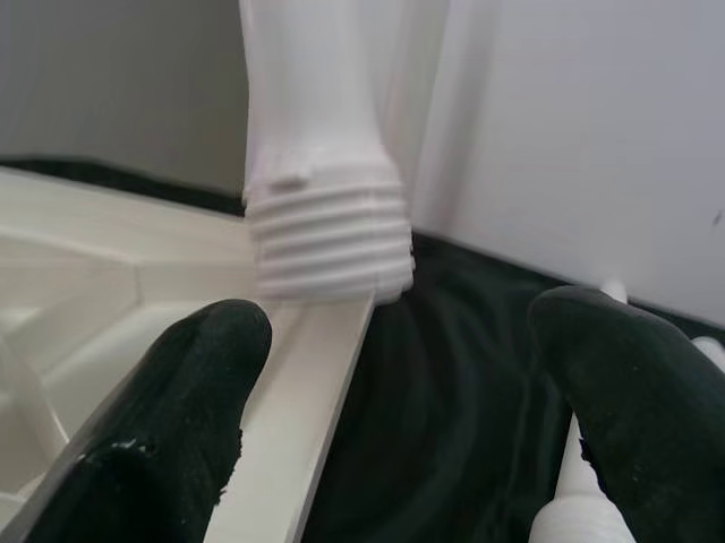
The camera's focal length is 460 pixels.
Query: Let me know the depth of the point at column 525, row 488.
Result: 26.0 centimetres
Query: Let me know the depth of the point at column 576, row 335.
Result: 8.4 centimetres
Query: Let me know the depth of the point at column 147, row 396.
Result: 6.2 centimetres
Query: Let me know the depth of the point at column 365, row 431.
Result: 27.8 centimetres
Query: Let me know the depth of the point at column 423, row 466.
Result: 26.0 centimetres
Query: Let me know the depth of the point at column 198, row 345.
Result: 7.2 centimetres
